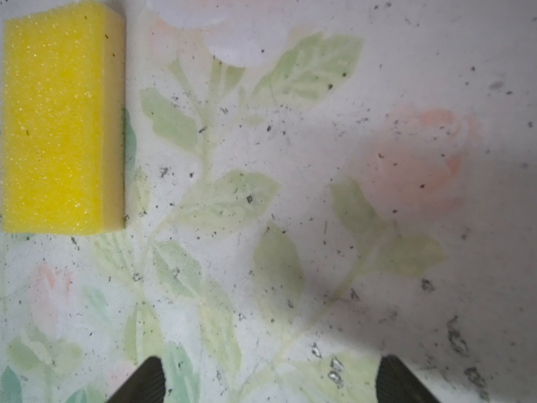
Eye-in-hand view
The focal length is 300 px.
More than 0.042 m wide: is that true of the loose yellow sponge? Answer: Yes.
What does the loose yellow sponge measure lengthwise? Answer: 0.114 m.
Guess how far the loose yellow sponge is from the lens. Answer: 0.158 m.
